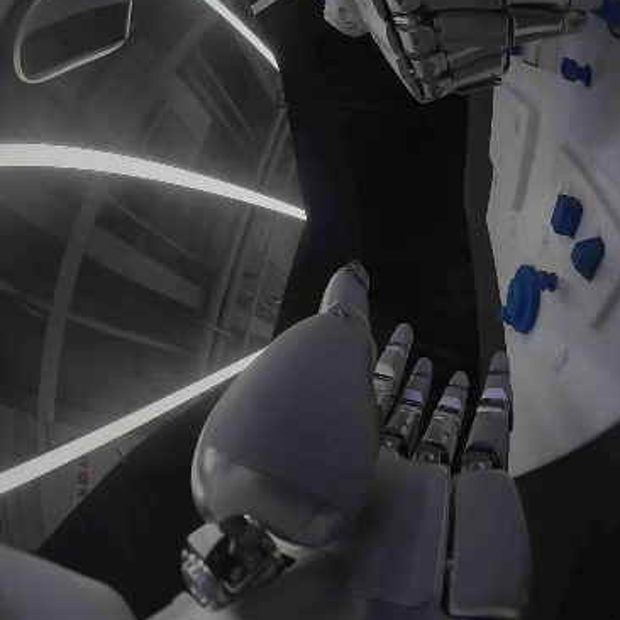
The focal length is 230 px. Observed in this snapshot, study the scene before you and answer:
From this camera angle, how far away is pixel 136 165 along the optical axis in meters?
1.20

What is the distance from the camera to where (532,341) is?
0.524ft

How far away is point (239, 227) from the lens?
234.8cm

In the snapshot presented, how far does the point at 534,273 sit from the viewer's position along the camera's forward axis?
158 millimetres

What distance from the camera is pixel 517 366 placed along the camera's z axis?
7.40 inches

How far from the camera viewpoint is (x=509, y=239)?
23.0 cm

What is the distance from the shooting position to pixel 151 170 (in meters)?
1.30
